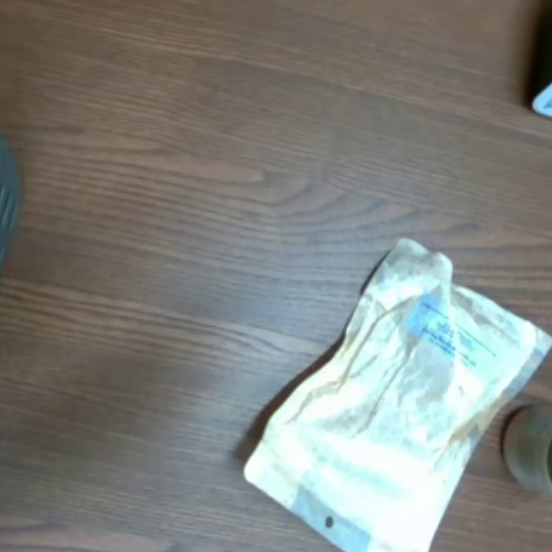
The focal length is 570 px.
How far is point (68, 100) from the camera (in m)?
0.441
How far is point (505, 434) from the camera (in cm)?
44.9
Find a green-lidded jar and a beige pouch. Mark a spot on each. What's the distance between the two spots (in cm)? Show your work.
Green-lidded jar: at (538, 451), depth: about 40.0 cm
Beige pouch: at (373, 434), depth: about 41.3 cm
Offset in the image plane: about 11.6 cm
Depth offset = 41.3 - 40.0 = 1.3 cm
Distance = sqrt(offset in the image plane^2 + depth offset^2) = sqrt(11.6^2 + 1.3^2) = 11.7 cm
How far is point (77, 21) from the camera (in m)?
0.451
